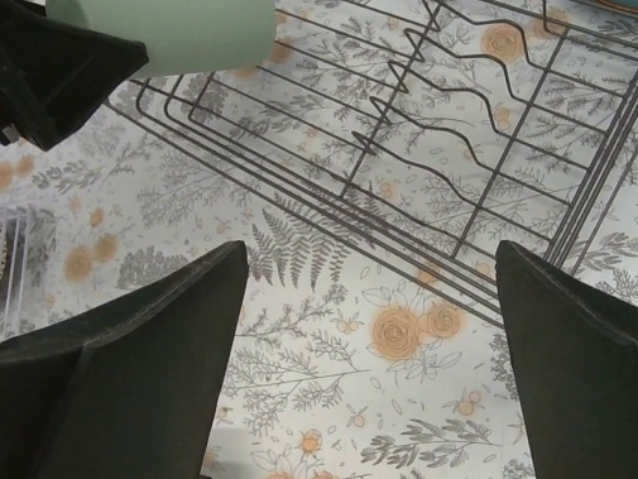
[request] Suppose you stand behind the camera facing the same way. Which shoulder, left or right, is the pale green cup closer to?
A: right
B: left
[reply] B
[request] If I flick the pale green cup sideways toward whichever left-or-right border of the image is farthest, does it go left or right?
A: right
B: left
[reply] A
